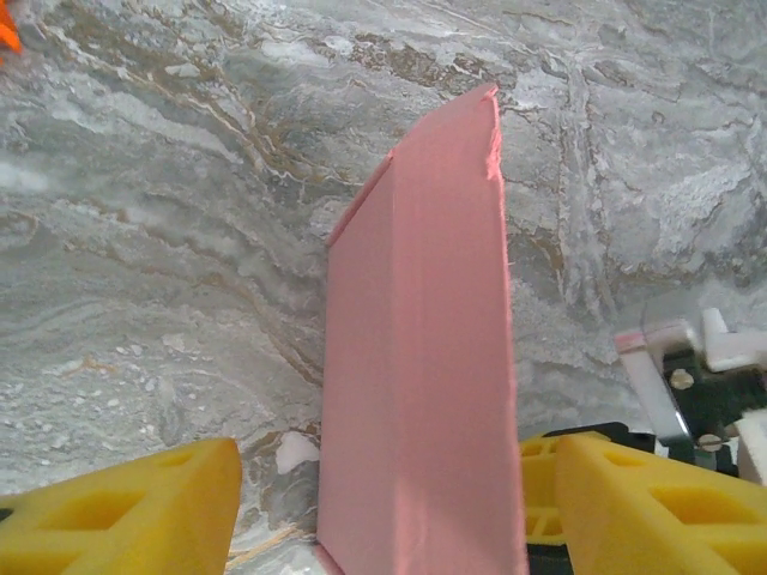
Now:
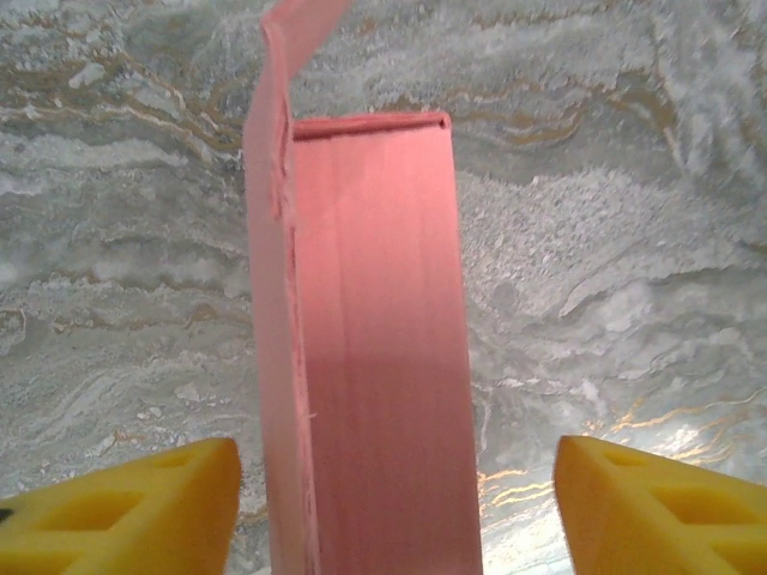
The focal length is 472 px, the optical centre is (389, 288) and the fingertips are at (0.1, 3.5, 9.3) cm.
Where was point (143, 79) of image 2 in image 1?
[228, 93]
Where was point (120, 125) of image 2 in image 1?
[197, 115]
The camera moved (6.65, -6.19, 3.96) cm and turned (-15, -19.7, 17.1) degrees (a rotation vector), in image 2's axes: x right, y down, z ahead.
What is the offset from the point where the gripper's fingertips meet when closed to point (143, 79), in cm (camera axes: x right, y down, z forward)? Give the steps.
Same point in image 1: (228, 93)
Lens distortion: small
Corrected for the turn = (228, 93) rotated by (15, 19.7, -17.1) degrees = (313, -9)
Disparity in x = 313 - 143 = 170 px
Pixels from centre = 313 - 389 = -76 px
Depth = (focal length × move right - pixels from centre × move ahead) / disparity = (472 × 6.65 - (-76) × 3.96) / 170 = (3138.8 - (-300.96)) / 170 = 3439.76 / 170 = 20.2 cm
Right of the camera ≈ -10.7 cm
Down from the camera ≈ -9.1 cm
From the fingertips = (right, down, depth) - fingertips = (-10.7, -9.1, 20.2) - (0.1, 3.5, 9.3) = (-10.8, -12.6, 10.9) cm
If I closed now, would that point be between the fingertips? no
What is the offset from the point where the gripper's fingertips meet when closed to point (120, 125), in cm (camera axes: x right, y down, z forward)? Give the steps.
Same point in image 1: (197, 115)
Lens distortion: small
Corrected for the turn = (197, 115) rotated by (15, 19.7, -17.1) degrees = (295, 29)
Disparity in x = 295 - 120 = 175 px
Pixels from centre = 295 - 389 = -94 px
Depth = (focal length × move right - pixels from centre × move ahead) / disparity = (472 × 6.65 - (-94) × 3.96) / 175 = (3138.8 - (-372.24)) / 175 = 3511.04 / 175 = 20.1 cm
Right of the camera ≈ -11.6 cm
Down from the camera ≈ -7.0 cm
From the fingertips = (right, down, depth) - fingertips = (-11.6, -7.0, 20.1) - (0.1, 3.5, 9.3) = (-11.7, -10.5, 10.8) cm
If I closed now, would that point be between the fingertips? no
